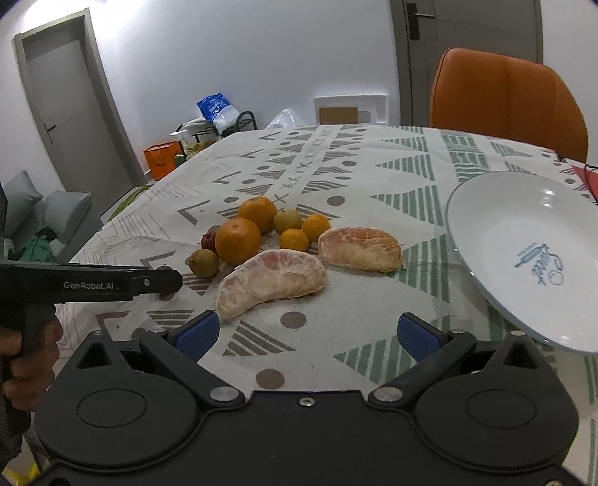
(1) Please report the distance between the lens and the spot at pixel 475,444. [m]
Solution: around 0.035 meters
(2) From the viewpoint of this shot, is the spot at pixel 181,337 under 0.04 meters away?
Solution: no
(3) What distance separates the spot at pixel 105,206 from the camera (m)?
Solution: around 2.191 meters
(4) Which is the closer of the two, the spot at pixel 150,90 or the spot at pixel 335,192?
Solution: the spot at pixel 335,192
(5) Please compare the spot at pixel 336,274 and the spot at pixel 272,67 and say which is nearer to the camera.
Solution: the spot at pixel 336,274
